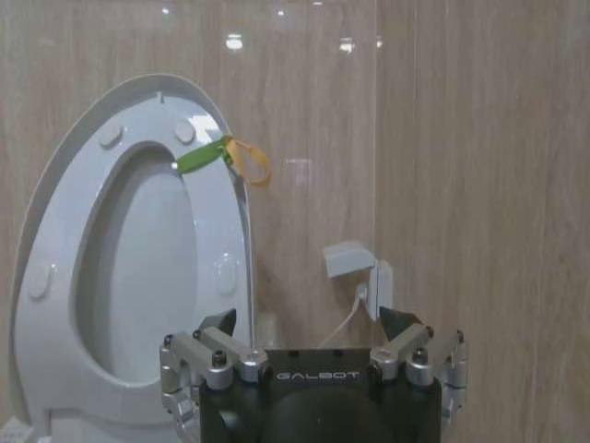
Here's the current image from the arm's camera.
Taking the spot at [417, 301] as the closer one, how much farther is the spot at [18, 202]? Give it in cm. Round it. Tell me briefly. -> Just about 18cm.
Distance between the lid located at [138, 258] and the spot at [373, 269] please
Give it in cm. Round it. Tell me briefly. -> It comes to 47cm.
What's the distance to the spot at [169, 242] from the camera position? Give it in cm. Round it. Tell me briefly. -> Approximately 53cm.
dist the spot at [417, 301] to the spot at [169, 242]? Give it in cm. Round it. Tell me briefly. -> About 49cm apart.
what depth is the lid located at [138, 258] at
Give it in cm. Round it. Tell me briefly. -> 53cm, roughly.
